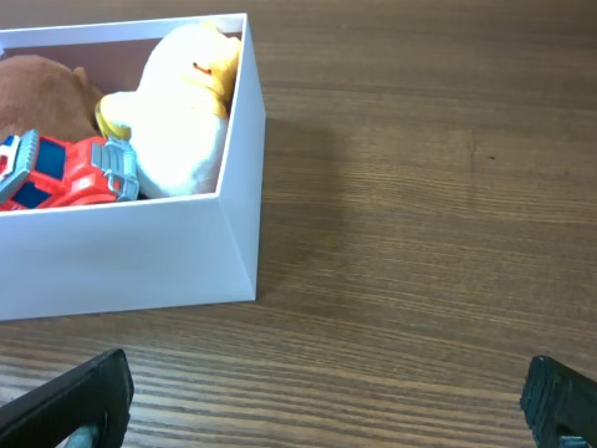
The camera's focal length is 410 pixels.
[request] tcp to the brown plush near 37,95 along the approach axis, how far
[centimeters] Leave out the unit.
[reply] 19.5
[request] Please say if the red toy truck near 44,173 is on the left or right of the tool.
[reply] left
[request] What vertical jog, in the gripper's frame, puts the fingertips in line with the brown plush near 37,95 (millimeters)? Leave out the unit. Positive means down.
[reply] -39
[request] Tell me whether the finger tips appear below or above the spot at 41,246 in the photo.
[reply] Below.
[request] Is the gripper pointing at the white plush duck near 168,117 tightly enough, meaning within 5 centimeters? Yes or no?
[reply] No.
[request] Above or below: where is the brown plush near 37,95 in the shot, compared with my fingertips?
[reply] Above.
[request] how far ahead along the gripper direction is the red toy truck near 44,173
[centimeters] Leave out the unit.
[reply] 13.1
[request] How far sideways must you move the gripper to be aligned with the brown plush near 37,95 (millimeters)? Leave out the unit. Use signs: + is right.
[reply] -192
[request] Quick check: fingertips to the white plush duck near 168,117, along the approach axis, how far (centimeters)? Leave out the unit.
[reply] 17.9
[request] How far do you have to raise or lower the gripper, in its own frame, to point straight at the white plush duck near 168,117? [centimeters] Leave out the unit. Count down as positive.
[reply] -2.7
